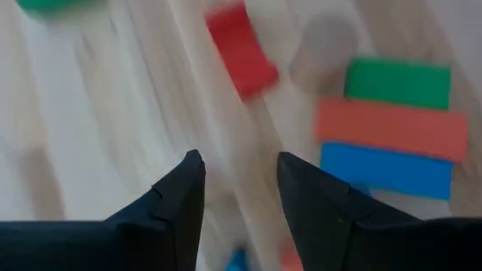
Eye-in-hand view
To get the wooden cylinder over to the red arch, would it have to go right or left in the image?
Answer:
Left
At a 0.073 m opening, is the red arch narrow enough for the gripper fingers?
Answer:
Yes
